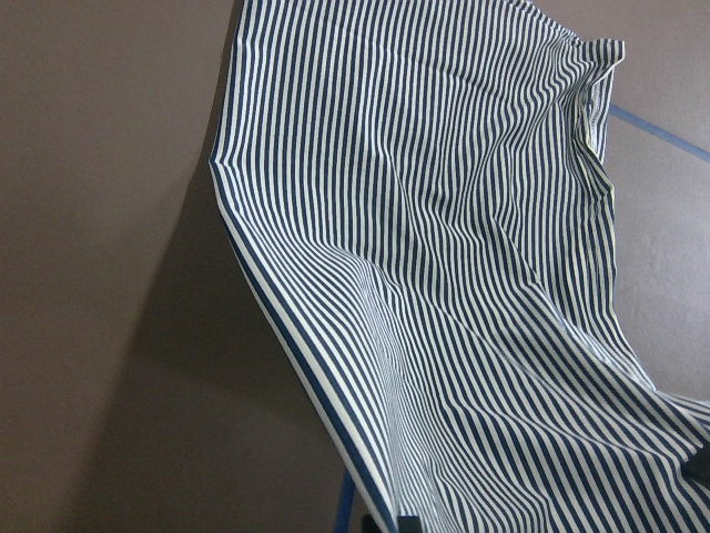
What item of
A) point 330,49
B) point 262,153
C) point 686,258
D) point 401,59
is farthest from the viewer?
point 686,258

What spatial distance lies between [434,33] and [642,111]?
243 millimetres

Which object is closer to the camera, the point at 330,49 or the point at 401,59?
the point at 330,49

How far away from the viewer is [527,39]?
0.437m

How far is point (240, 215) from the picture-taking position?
0.309 metres

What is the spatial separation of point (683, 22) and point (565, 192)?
0.942ft

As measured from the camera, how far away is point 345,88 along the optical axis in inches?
14.39

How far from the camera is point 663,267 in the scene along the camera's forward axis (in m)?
0.498

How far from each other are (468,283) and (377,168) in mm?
110

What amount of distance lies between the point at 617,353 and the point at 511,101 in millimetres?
222

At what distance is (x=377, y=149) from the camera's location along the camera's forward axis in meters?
0.372

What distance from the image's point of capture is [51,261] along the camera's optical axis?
293mm

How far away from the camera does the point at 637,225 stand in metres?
0.488

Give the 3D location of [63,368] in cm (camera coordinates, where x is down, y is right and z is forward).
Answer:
(5.6, -16.5, 29.1)

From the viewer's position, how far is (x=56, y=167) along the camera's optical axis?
298 mm

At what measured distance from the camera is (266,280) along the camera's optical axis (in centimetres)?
24.3

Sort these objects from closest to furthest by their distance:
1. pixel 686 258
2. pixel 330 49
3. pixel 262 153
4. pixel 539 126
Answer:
pixel 262 153, pixel 330 49, pixel 539 126, pixel 686 258

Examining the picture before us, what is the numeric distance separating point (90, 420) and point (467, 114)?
0.338 m

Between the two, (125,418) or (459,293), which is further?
(459,293)

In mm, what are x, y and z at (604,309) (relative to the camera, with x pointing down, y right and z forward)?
(32, 202, 419)

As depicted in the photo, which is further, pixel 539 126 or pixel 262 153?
pixel 539 126

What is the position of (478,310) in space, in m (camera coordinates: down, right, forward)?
(0.031, 0.092, 0.388)

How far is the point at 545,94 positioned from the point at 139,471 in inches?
16.26
